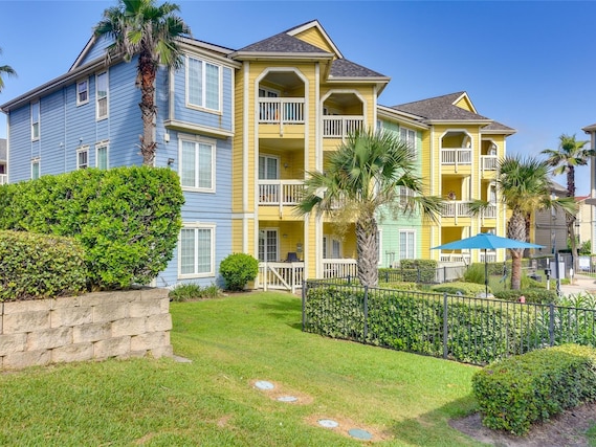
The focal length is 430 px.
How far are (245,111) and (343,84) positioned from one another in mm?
5278

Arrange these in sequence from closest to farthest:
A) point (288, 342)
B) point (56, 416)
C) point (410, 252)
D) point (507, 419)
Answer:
point (56, 416), point (507, 419), point (288, 342), point (410, 252)

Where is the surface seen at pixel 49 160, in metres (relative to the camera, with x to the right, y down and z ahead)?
(-12.37, -3.13, 21.07)

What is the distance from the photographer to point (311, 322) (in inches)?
426

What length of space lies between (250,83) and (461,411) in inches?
606

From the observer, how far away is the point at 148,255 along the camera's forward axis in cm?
690

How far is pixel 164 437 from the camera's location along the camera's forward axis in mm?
4030

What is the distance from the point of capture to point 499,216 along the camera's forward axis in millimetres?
28152

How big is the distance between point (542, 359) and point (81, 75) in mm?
20150

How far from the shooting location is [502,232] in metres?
28.3

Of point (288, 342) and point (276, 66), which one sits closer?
point (288, 342)

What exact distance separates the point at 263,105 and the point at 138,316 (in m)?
13.5

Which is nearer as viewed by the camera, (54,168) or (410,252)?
(54,168)

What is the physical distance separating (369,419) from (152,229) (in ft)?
14.1

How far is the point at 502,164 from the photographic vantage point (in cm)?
1685

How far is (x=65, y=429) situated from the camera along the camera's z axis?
13.0 feet

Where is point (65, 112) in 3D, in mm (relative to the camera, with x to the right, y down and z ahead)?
(-11058, -5281, 20116)

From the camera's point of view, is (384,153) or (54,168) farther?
(54,168)

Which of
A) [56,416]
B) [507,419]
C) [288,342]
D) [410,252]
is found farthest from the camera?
[410,252]

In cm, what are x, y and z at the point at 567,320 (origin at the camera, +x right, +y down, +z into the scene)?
(484, 175, 773)

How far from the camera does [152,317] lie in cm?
673

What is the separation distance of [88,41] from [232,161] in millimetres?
9311

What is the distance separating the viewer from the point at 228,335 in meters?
9.91
